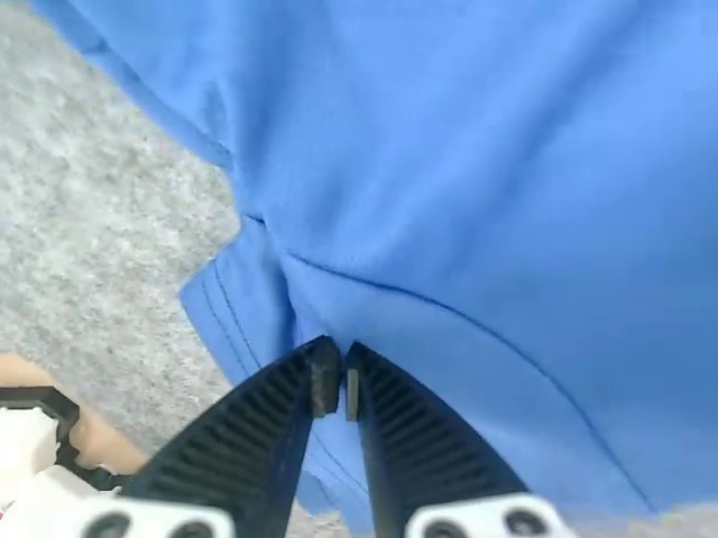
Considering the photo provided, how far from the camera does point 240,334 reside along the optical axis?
6.02 inches

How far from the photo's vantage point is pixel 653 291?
120mm

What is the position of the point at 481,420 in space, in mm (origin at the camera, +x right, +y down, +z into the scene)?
(32, 43, 145)

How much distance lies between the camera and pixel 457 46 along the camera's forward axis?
0.103 meters

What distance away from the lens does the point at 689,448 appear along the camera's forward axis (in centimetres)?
14.7

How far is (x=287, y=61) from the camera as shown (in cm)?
10.9

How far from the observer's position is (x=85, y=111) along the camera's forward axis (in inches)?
4.92

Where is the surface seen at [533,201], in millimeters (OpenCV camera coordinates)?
(36, -15, 112)

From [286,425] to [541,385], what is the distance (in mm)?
73

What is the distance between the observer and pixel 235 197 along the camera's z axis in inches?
5.14

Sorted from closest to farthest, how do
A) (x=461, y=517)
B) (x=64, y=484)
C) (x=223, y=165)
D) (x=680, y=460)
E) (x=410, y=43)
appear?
(x=461, y=517), (x=410, y=43), (x=223, y=165), (x=680, y=460), (x=64, y=484)

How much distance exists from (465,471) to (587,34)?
0.277ft

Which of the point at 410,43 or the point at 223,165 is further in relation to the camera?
the point at 223,165

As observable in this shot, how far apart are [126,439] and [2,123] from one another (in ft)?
0.411

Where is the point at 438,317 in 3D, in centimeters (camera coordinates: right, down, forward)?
(1.8, 1.2, 13.1)

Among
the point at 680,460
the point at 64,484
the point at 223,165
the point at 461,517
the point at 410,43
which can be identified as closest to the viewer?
the point at 461,517

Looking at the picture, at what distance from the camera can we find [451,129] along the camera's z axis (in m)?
0.108

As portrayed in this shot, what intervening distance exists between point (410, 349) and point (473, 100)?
0.065 metres

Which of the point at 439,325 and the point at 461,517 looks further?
the point at 439,325

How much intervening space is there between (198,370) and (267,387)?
0.227 feet

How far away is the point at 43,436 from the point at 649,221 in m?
0.210

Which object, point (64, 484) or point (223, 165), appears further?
point (64, 484)

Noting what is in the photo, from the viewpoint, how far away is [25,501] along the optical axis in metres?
0.182
